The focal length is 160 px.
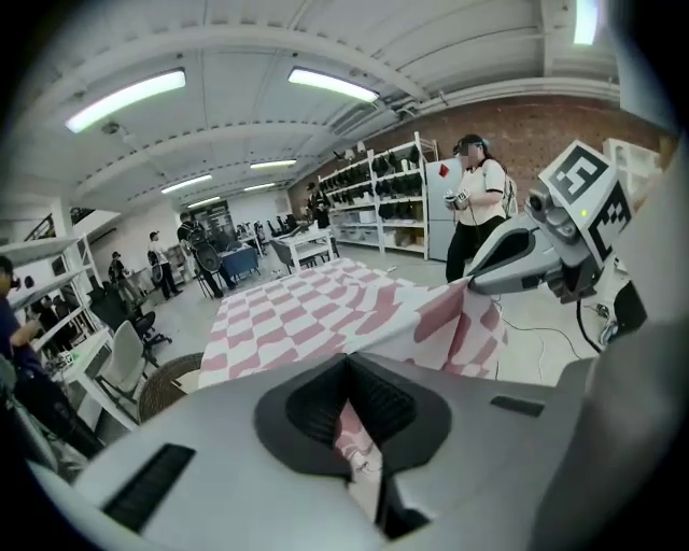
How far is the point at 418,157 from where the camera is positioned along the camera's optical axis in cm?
201.1

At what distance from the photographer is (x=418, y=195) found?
2.401m

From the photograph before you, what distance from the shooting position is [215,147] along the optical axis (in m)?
2.279

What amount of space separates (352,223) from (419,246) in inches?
69.33

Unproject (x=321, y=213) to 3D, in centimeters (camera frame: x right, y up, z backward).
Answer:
(-50.3, 129.3, -333.3)

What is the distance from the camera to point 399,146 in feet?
7.009

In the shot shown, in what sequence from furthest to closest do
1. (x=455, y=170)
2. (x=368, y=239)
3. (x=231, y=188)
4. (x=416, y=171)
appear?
(x=231, y=188) → (x=368, y=239) → (x=416, y=171) → (x=455, y=170)

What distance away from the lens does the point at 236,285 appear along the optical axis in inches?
118.79

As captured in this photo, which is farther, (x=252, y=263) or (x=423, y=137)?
(x=252, y=263)

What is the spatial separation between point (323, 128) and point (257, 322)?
13.361ft

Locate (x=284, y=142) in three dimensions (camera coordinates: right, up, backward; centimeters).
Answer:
(-145.0, 317.5, -314.6)

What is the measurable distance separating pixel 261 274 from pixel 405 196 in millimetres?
3314

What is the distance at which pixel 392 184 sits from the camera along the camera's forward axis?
8.528ft

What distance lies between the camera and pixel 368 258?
3.185 m

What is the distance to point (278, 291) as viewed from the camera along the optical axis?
2.330 ft

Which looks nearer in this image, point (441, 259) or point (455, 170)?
point (455, 170)

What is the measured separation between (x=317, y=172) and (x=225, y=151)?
2.959 metres
